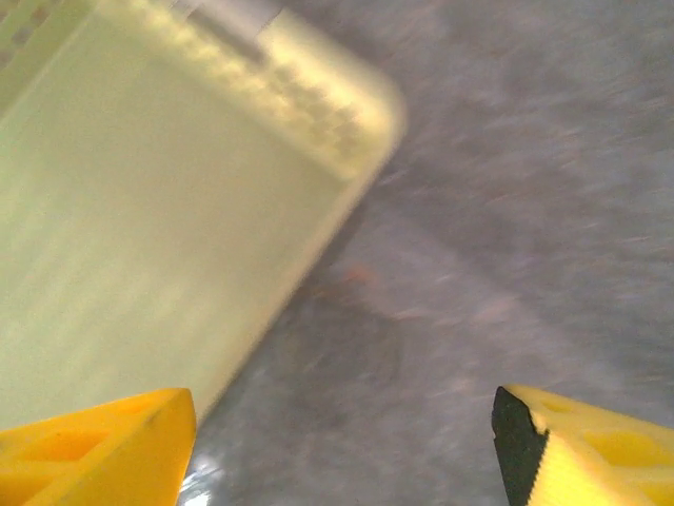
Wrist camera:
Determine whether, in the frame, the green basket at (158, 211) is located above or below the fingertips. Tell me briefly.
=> In the frame, the green basket at (158, 211) is above the fingertips.
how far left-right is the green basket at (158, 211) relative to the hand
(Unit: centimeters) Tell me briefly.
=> About 10.1 cm to the left, I think.
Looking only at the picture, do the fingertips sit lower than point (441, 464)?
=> No.
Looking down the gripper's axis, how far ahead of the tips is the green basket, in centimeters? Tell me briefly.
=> About 14.8 cm along the axis.
